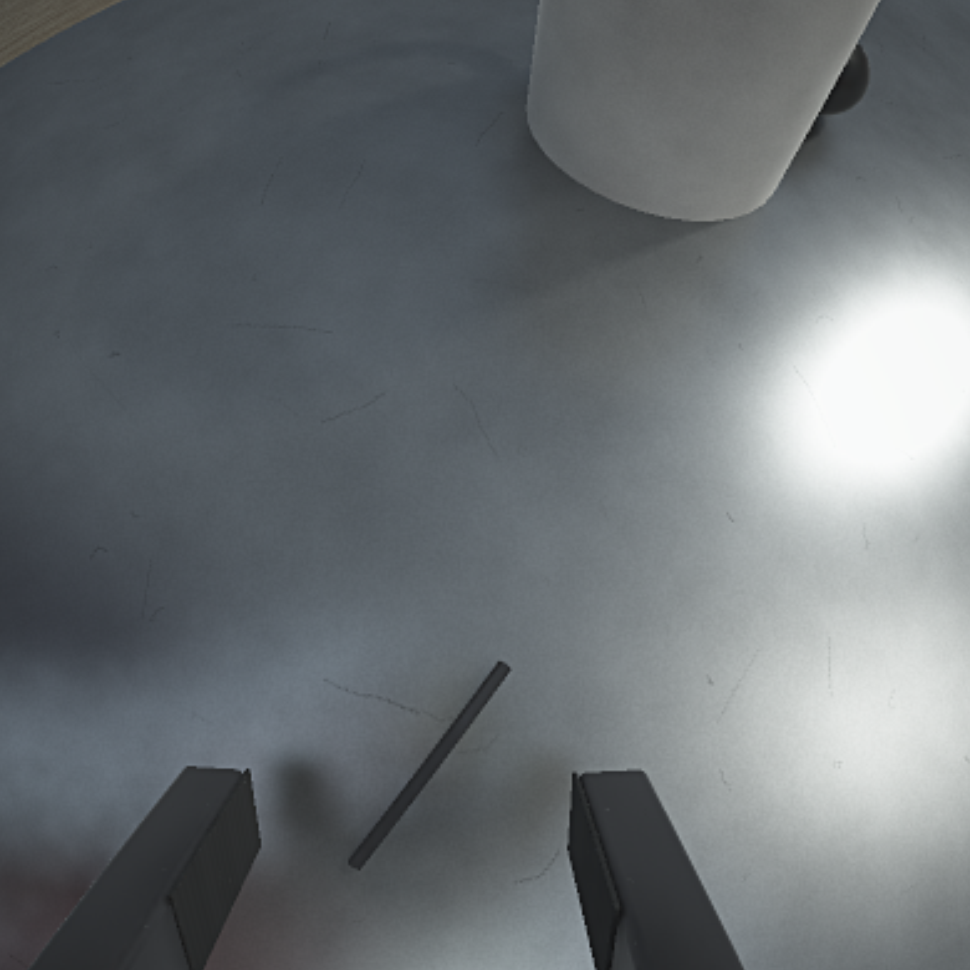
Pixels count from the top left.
lateral move to align with the spot at pixel (630, 125) = Right by 2.1 in.
the driver bit vs the spot at pixel (429, 453) gripper proximity = The driver bit.
fingertip approach offset of the spot at pixel (630, 125) = 2.7 in.
the spot at pixel (630, 125) vertical misalignment, end effector frame = Up by 5.9 in.
